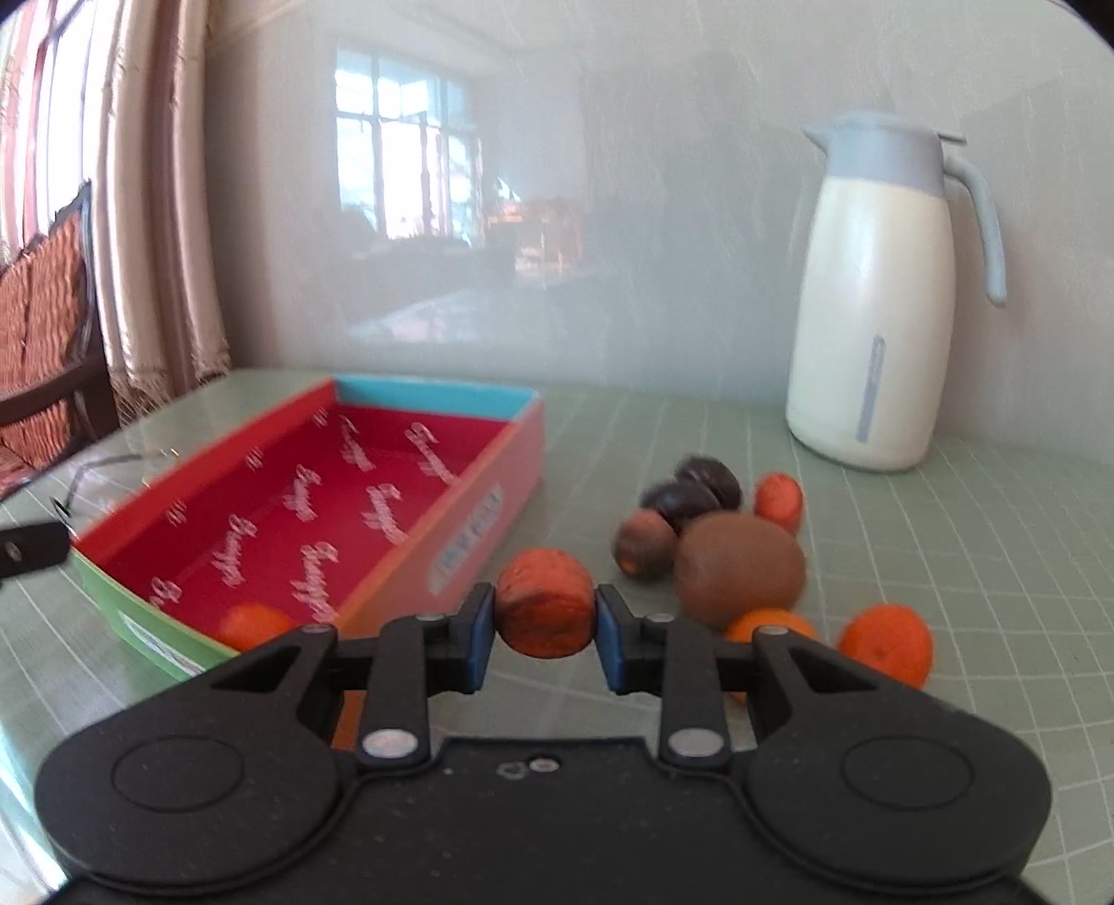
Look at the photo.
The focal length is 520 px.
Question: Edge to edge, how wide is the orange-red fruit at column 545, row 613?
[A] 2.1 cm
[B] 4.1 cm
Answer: A

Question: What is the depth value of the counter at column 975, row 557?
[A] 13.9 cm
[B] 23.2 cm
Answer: B

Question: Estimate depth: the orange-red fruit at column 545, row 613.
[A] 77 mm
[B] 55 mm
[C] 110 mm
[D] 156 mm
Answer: C

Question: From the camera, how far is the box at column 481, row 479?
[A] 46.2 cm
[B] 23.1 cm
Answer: B

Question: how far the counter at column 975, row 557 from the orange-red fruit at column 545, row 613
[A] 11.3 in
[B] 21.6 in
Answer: A

